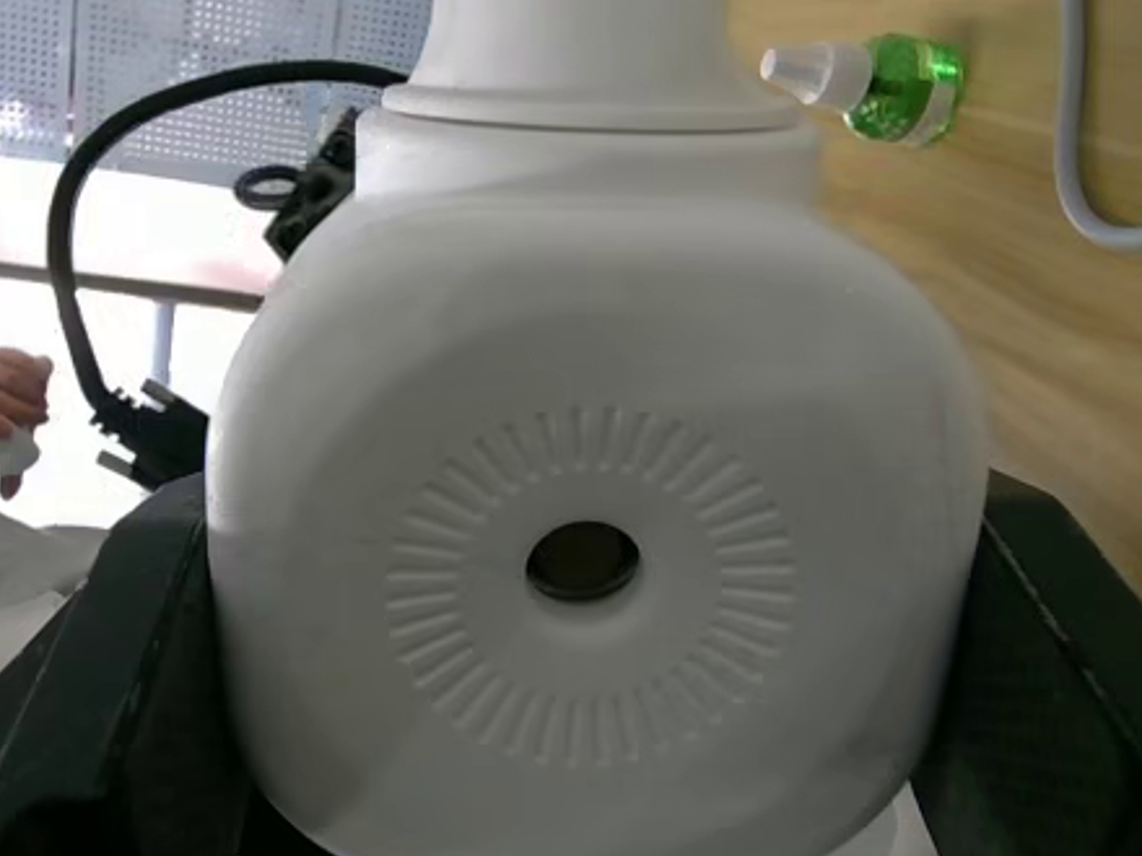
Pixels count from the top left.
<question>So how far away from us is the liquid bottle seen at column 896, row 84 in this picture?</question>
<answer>41.1 centimetres.</answer>
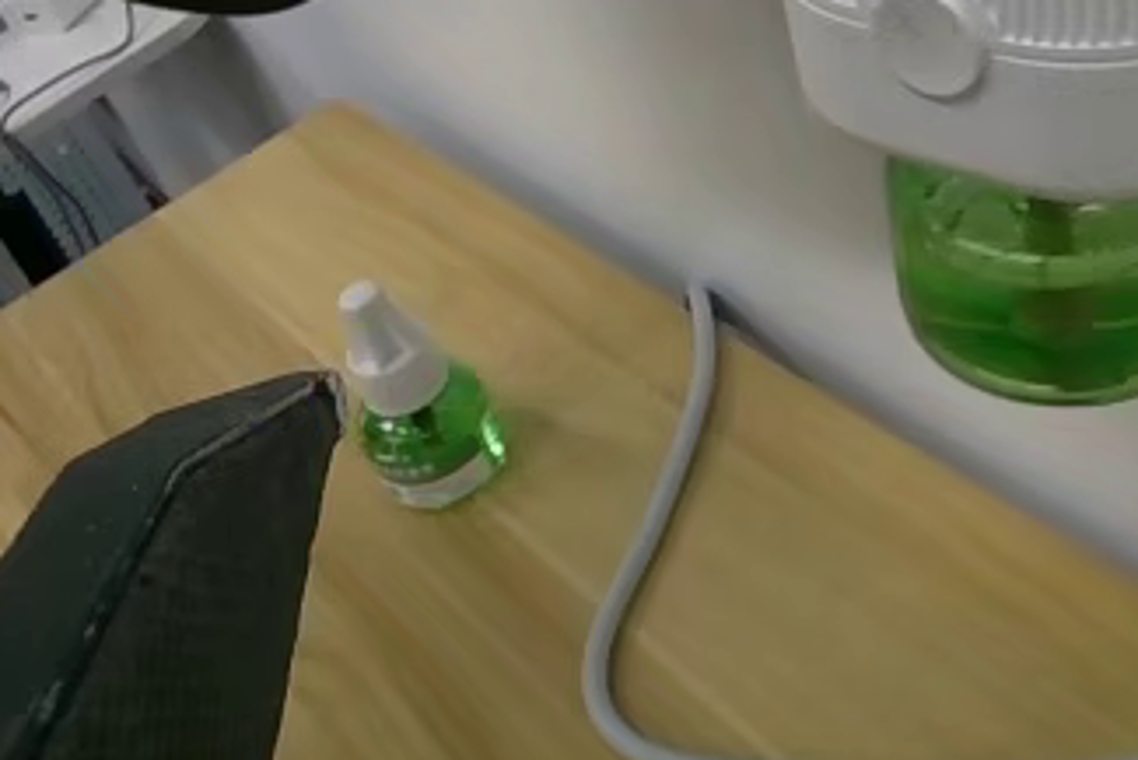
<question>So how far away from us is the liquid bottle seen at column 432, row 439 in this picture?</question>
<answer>43.2 centimetres.</answer>
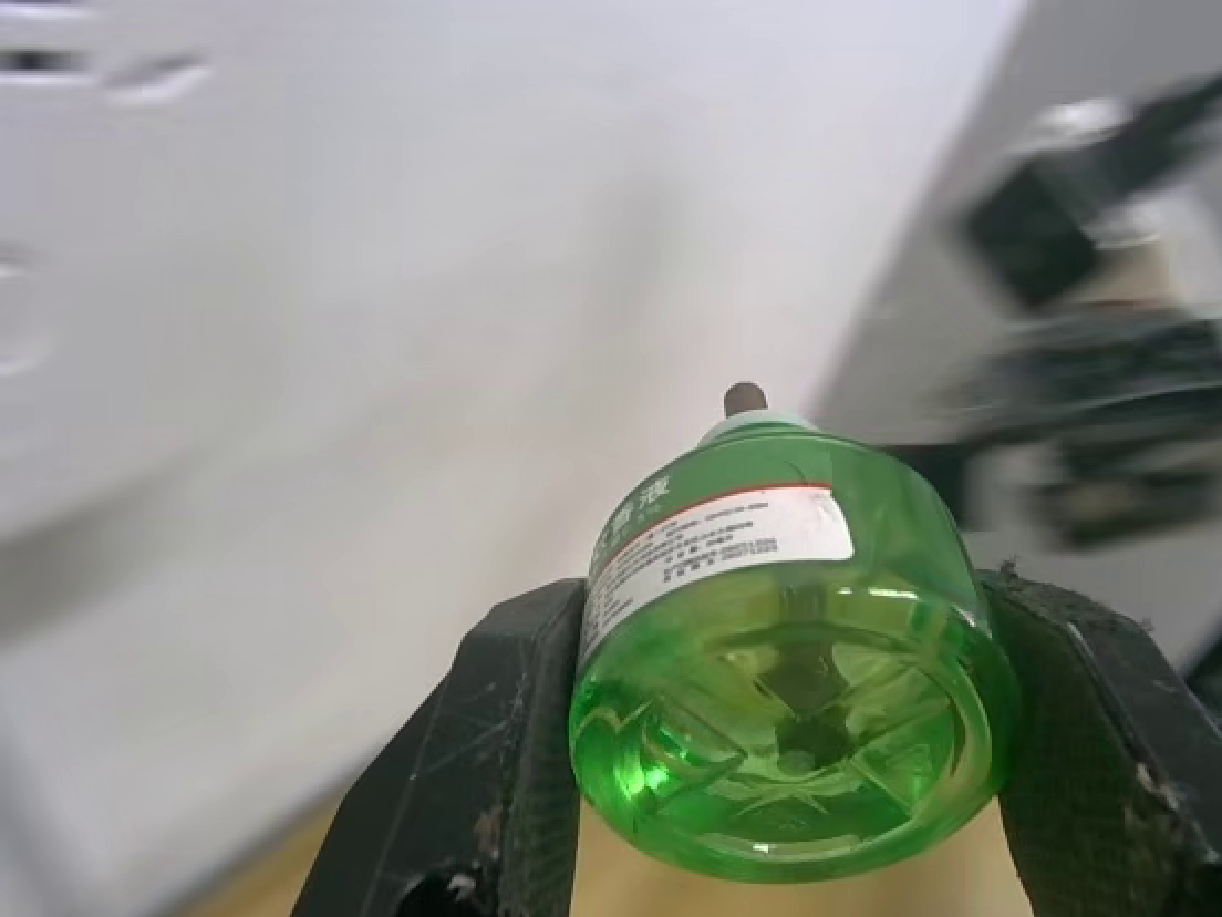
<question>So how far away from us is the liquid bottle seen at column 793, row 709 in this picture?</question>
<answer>8.0 centimetres.</answer>
